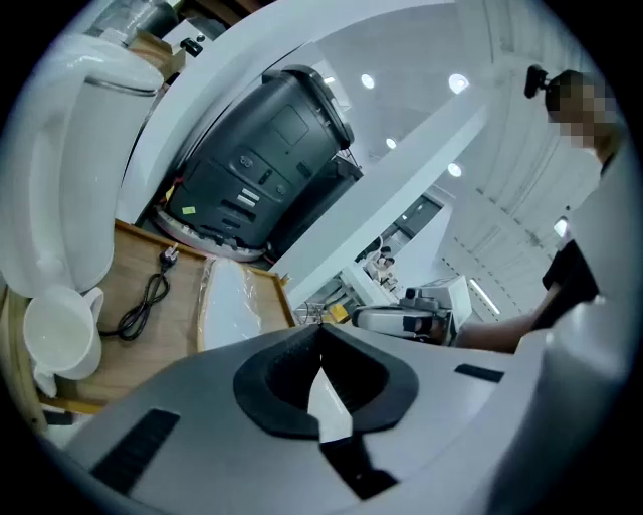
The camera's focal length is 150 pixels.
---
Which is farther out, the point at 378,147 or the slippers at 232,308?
the point at 378,147

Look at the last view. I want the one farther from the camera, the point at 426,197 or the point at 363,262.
the point at 426,197

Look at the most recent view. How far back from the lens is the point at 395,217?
roughly 31.3 inches

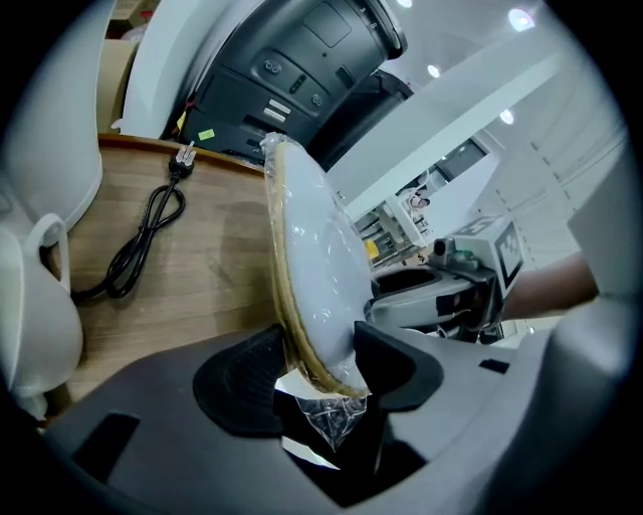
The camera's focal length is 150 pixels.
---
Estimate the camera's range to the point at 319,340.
roughly 3.3 inches

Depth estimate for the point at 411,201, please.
roughly 114.8 inches

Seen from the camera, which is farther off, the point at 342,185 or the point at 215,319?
the point at 342,185

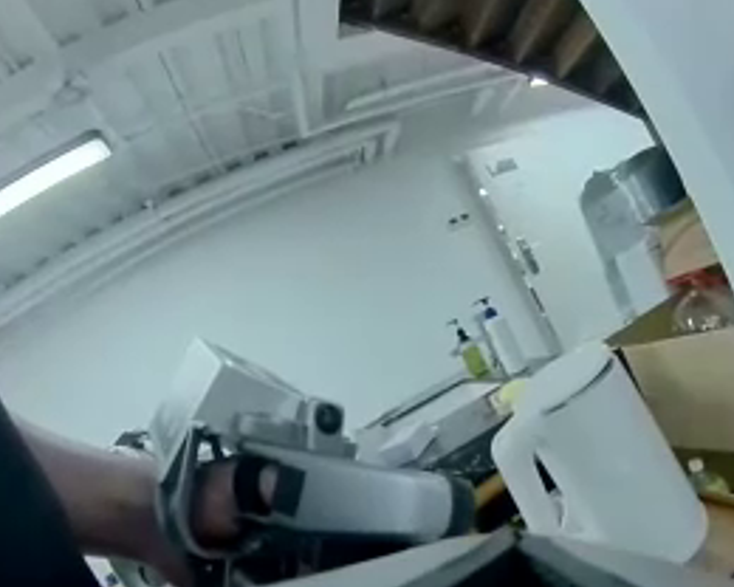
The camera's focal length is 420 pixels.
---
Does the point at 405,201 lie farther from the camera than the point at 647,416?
yes

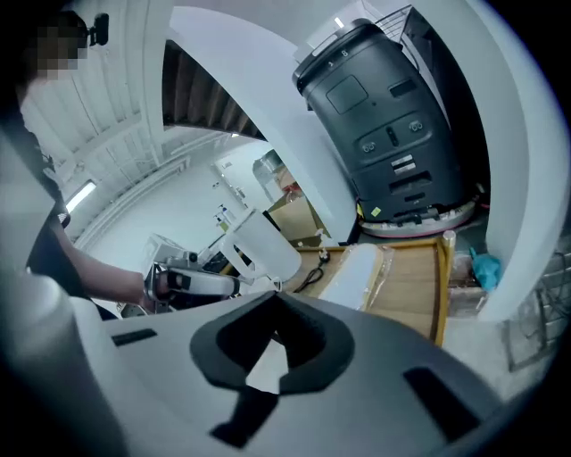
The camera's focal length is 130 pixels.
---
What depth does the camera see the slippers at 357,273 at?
roughly 10.3 inches

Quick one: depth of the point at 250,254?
roughly 16.5 inches

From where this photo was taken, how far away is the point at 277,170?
roughly 54.4 inches

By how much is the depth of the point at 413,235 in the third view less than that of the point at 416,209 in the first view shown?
86.2 inches

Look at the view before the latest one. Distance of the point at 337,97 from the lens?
roughly 117.1 inches

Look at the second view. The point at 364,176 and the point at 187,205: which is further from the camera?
the point at 364,176

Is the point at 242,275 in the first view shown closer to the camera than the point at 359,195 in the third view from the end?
yes

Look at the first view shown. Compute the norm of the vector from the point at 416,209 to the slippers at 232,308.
roughly 284.6 inches

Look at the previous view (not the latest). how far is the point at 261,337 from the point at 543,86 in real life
roughly 134.9 inches

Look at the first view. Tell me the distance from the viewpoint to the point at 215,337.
roughly 7.3 inches

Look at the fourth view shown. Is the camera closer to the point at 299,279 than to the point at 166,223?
yes

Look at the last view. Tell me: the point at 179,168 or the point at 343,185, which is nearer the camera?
the point at 343,185

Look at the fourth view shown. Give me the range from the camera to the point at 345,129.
roughly 20.1 inches

